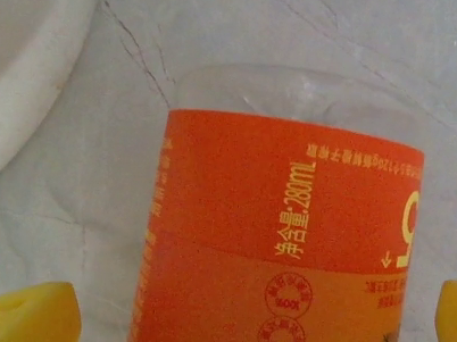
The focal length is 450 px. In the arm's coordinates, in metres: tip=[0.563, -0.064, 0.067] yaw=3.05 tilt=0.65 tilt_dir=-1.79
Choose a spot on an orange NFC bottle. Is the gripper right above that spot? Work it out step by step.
Orange NFC bottle: at (287, 200)
Spot straight below the gripper: (257, 305)
Gap right in the image: about 0.003 m
Gap up in the image: about 0.020 m
Image right, in the arm's axes = (cos(yaw), sin(yaw)) = (cos(3.05), sin(3.05)) = (-0.996, 0.091)
Image up, in the arm's axes = (-sin(yaw), cos(yaw)) = (-0.091, -0.996)
Move = gap right * image right + gap up * image up = 0.003 * (-0.996, 0.091) + 0.020 * (-0.091, -0.996) = (-0.005, -0.020) m
Goal = tip + move = (0.563, -0.064) + (-0.005, -0.020) = (0.558, -0.084) m
Length of the move = sqrt((-0.005)^2 + (-0.020)^2) = 0.021 m
Lined up (within 0.02 m)? 0.021 >= 0.02, so no
